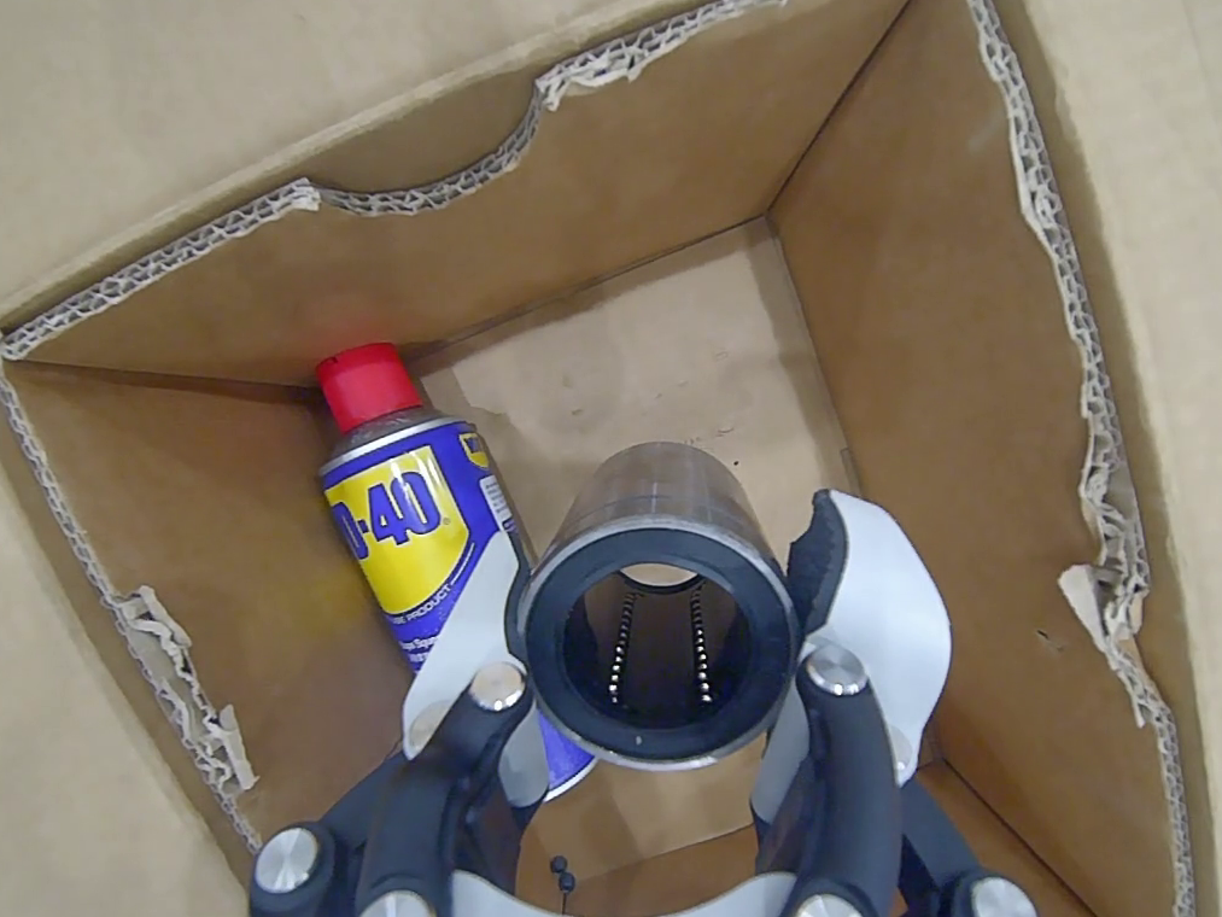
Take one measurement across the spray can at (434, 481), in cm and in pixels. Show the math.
True span ≈ 6.4 cm
Edge pixels: (339, 532), (488, 453)
Span in the image = √((488 − 339)² + (532 − 453)²) = 169 px
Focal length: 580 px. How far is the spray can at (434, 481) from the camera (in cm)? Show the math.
Depth = focal length × true span / span in the image = 580 × 6.4 / 169 = 22.0 cm
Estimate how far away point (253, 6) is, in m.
0.095
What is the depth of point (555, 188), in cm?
15.3
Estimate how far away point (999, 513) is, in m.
0.170
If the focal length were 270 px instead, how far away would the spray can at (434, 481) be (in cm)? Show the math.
Depth = focal length × true span / span in the image = 270 × 6.4 / 169 = 10.2 cm
